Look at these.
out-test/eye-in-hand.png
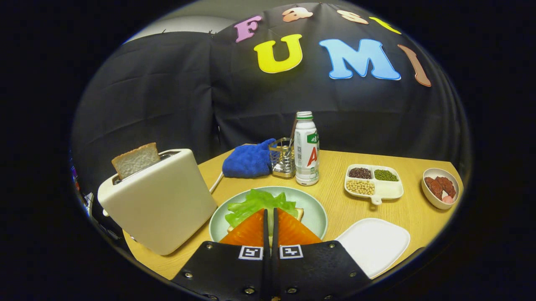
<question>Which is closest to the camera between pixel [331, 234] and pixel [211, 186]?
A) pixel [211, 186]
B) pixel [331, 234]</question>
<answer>B</answer>
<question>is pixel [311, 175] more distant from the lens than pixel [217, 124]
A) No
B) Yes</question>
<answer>A</answer>
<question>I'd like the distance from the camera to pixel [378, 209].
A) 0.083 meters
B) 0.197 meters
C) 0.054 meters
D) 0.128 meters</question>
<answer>B</answer>
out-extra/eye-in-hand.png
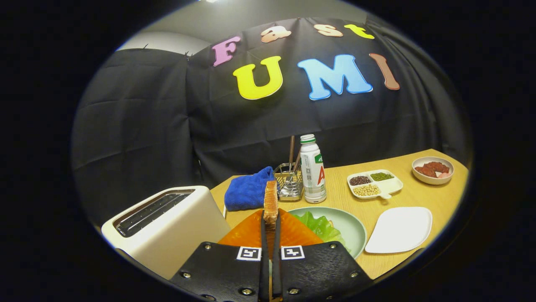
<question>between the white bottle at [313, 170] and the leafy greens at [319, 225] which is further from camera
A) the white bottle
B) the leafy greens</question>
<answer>A</answer>
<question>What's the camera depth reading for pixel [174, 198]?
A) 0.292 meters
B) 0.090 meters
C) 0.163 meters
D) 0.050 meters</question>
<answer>C</answer>
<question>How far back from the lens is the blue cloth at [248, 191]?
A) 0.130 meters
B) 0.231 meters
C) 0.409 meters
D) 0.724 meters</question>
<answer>C</answer>
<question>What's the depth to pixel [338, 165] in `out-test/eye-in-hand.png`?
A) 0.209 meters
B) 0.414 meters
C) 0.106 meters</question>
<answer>B</answer>
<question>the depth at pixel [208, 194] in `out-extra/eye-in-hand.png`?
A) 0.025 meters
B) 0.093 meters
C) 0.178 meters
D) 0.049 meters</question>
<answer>C</answer>
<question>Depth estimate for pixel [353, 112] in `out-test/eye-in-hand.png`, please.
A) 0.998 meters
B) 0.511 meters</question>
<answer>B</answer>
